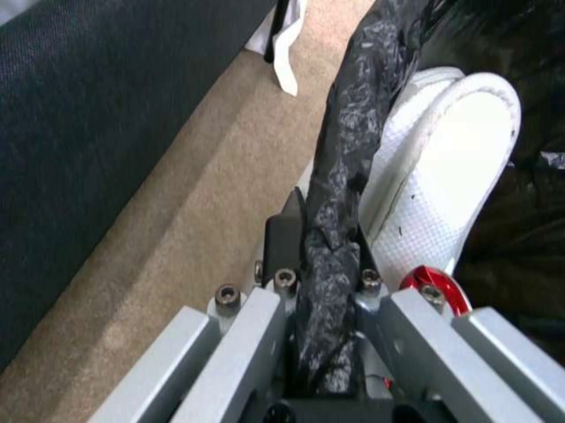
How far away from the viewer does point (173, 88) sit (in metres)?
0.242

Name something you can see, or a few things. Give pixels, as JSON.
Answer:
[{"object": "bunched black bag", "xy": [342, 177]}]

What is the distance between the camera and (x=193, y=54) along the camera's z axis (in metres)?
0.255

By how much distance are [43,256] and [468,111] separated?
0.258 meters

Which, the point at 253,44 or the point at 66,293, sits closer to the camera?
the point at 66,293

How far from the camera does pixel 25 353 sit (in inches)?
13.43

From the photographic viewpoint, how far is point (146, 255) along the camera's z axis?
0.427 metres

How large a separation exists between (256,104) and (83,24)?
18.99 inches

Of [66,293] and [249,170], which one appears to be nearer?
[66,293]

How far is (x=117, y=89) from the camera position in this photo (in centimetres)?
17.6

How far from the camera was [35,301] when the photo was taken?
0.605 feet

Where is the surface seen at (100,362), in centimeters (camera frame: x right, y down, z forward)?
(-22.8, 14.5, 36.1)

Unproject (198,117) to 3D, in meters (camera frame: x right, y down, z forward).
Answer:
(-0.160, -0.132, 0.554)

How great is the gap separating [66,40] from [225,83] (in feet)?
1.614

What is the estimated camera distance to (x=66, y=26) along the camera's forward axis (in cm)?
13.5

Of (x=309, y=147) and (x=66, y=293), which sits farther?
(x=309, y=147)

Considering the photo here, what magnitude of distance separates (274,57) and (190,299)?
408 mm

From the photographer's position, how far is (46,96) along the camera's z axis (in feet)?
0.438
